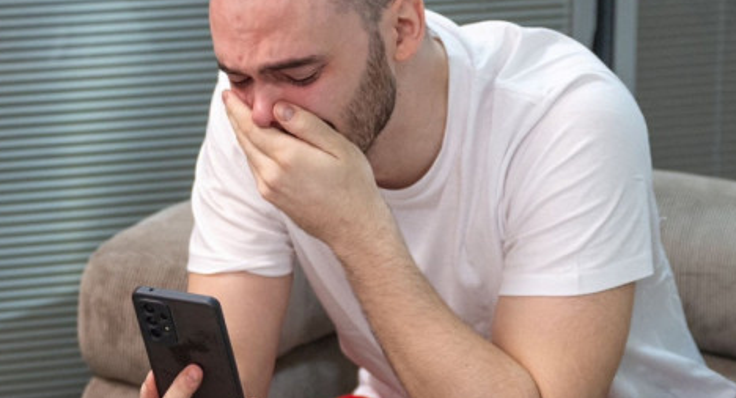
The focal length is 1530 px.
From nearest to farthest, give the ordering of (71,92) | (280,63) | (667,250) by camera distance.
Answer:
1. (280,63)
2. (667,250)
3. (71,92)

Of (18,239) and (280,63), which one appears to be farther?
(18,239)

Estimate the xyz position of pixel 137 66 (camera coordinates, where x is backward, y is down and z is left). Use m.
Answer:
(-2.70, -0.23, 0.41)

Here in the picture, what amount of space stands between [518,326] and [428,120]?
268mm

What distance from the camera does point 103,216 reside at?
2.75m

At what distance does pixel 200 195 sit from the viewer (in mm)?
1812

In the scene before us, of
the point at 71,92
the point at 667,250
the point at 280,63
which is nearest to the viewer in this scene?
the point at 280,63

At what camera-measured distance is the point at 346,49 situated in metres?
1.58

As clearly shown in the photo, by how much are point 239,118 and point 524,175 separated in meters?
0.32

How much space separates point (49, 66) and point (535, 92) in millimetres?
1221

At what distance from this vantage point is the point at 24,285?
2718mm

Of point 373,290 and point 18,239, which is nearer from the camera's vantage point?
point 373,290

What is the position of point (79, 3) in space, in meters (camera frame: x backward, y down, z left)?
(-2.65, -0.34, 0.50)

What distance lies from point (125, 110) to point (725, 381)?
4.22ft

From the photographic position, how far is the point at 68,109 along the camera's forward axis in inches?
106

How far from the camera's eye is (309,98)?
1582 mm

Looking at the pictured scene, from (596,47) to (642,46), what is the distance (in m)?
0.11

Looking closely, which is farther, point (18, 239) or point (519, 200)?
point (18, 239)

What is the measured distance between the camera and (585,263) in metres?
1.59

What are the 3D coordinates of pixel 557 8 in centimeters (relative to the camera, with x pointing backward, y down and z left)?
(-287, -36, -36)

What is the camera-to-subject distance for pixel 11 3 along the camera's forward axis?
103 inches

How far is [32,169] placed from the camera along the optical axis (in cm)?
269

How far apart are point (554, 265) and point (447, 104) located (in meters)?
0.24
